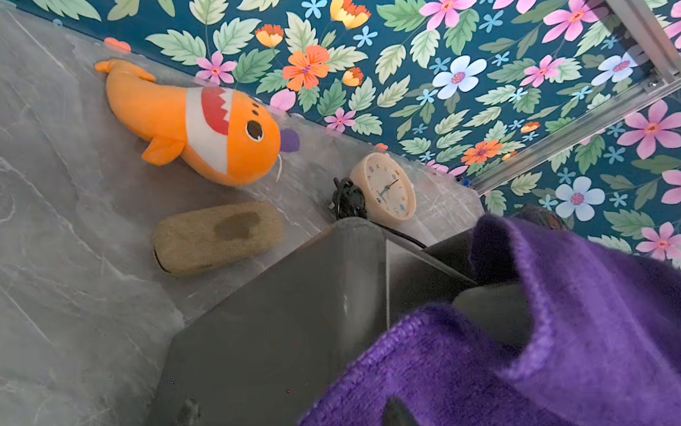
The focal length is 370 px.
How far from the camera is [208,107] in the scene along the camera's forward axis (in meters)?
0.384

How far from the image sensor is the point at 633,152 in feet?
2.586

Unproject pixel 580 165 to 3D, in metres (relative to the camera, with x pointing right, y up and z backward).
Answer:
(0.508, 0.098, -0.853)

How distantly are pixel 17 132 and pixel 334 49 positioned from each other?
0.410 meters

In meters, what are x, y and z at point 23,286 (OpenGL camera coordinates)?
(-0.272, -0.058, -0.288)

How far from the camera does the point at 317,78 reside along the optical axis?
1.942 feet

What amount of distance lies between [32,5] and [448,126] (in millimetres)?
694

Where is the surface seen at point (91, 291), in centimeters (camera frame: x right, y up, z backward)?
(-23.2, -6.8, -32.1)

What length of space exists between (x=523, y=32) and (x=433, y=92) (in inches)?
6.02

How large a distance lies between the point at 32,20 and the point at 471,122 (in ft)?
2.404

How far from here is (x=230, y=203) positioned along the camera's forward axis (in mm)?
463

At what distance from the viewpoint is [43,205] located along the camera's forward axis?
320mm

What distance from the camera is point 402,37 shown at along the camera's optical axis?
1.846 feet

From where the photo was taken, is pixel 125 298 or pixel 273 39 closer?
pixel 125 298

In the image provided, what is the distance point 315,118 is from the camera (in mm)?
671

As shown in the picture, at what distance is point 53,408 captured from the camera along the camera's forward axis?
272 millimetres

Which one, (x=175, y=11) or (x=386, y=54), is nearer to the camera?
(x=175, y=11)

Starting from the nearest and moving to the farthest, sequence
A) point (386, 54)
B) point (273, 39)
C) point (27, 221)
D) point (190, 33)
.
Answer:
1. point (27, 221)
2. point (190, 33)
3. point (273, 39)
4. point (386, 54)

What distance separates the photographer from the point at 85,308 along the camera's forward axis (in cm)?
31.2

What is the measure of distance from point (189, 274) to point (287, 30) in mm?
338

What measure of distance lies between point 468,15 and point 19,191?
596 millimetres

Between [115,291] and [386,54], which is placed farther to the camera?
[386,54]

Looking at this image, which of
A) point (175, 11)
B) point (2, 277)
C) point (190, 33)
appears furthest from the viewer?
point (190, 33)
